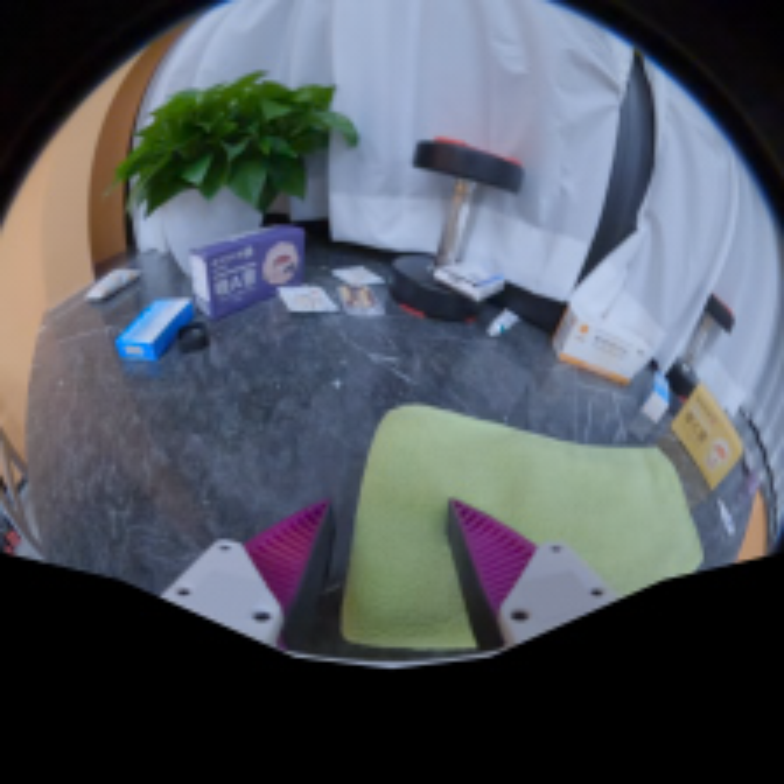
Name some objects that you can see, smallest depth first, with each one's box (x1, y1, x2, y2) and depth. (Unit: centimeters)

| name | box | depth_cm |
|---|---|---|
| green cloth | [343, 406, 704, 651] | 21.4 |
| blue box | [116, 298, 196, 360] | 29.3 |
| black round object | [413, 140, 522, 192] | 30.0 |
| black round object | [178, 326, 210, 354] | 30.8 |
| purple box | [189, 224, 304, 318] | 34.7 |
| small white box | [434, 266, 504, 301] | 38.7 |
| small white box | [553, 304, 651, 385] | 39.9 |
| white packet | [280, 287, 340, 312] | 41.5 |
| black dumbbell | [388, 136, 522, 322] | 41.8 |
| black round object | [388, 256, 480, 322] | 41.9 |
| white packet | [332, 266, 385, 287] | 50.5 |

